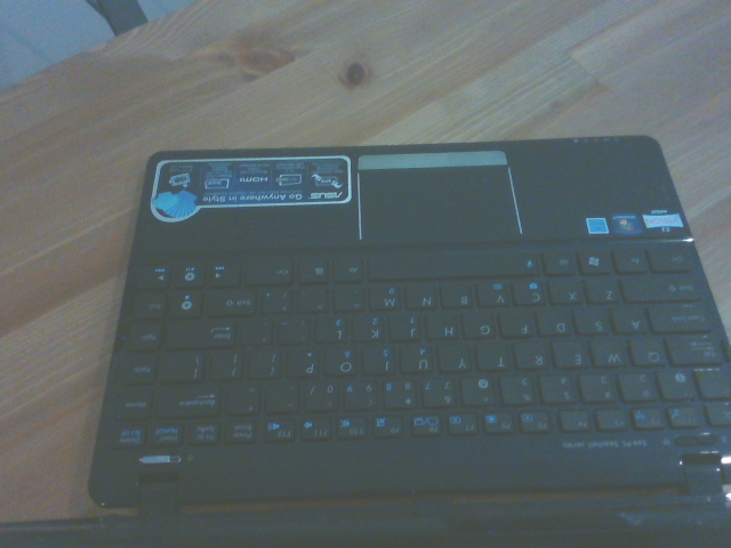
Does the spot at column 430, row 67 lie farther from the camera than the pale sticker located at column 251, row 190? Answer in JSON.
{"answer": true}

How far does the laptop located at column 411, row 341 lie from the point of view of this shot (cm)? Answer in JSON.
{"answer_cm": 32.8}

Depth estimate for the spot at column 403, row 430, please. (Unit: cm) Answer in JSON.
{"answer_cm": 30.8}

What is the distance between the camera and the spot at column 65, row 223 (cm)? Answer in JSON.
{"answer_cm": 38.6}

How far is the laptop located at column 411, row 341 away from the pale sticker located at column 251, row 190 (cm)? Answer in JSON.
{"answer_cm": 12.3}

